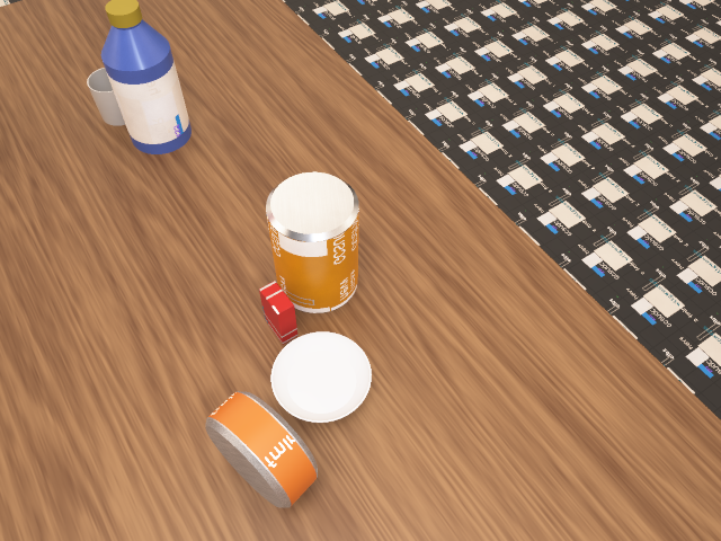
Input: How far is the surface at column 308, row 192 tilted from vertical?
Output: approximately 90°
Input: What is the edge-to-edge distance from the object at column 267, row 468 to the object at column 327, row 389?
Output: approximately 2.2 cm
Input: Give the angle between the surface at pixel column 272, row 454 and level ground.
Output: approximately 30°
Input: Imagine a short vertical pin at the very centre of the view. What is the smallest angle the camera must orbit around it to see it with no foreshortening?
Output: approximately 54°
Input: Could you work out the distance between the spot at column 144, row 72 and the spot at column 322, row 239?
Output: approximately 27.1 cm
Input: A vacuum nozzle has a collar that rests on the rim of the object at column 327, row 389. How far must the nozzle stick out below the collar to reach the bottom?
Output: approximately 1.1 cm
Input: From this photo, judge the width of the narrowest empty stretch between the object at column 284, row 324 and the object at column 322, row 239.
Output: approximately 0.9 cm
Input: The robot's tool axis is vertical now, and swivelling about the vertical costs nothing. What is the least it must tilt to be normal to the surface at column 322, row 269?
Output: approximately 90°
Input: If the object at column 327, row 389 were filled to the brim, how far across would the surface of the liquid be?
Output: approximately 7.9 cm
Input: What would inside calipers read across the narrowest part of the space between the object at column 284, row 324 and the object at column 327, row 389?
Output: approximately 0.9 cm
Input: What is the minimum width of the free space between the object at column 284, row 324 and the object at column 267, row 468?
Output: approximately 7.3 cm
